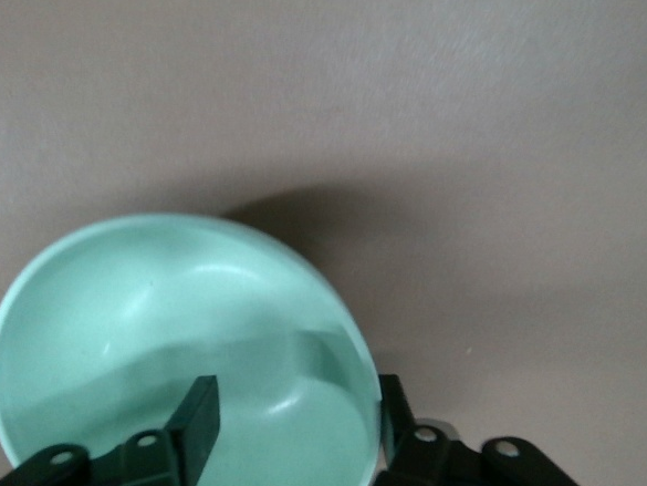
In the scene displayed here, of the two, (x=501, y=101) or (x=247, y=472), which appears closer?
(x=501, y=101)

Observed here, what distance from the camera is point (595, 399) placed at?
0.595 ft

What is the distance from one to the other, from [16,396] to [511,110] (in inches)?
7.98

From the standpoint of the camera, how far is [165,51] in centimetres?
16.0

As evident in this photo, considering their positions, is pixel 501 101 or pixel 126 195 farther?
pixel 126 195

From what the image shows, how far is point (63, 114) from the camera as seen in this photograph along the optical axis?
169mm

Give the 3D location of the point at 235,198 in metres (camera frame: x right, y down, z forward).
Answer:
(-0.036, -0.018, 0.172)

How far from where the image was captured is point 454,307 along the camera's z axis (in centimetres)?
17.6

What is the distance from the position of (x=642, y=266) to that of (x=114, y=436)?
0.22 m

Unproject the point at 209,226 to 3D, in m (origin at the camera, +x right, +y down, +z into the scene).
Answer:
(-0.038, -0.006, 0.141)

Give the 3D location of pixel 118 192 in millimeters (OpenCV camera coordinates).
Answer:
(-84, -21, 176)

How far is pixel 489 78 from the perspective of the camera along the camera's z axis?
0.15 m

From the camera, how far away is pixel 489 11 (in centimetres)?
14.7

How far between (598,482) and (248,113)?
221mm

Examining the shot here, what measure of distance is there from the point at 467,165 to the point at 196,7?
0.12 m

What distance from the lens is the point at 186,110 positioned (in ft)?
0.54

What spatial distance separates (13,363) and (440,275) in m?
0.16

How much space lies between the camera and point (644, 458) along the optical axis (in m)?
0.19

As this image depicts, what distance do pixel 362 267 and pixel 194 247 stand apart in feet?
0.22

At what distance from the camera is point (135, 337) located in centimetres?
17.2
